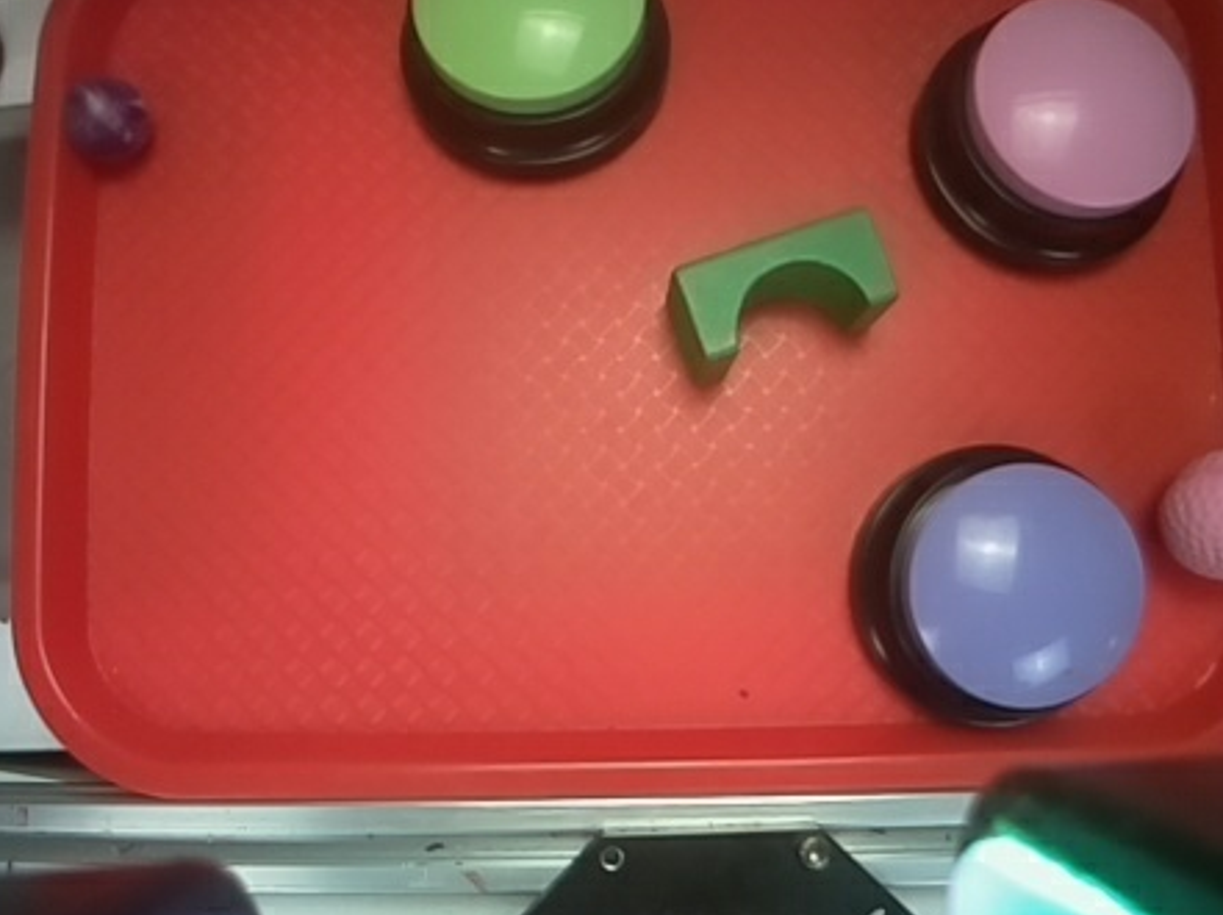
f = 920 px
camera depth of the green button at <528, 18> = 26.1cm
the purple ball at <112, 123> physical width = 2.7cm
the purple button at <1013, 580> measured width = 7.1cm
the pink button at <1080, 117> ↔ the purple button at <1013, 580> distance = 14.0cm
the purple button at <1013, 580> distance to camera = 25.0cm
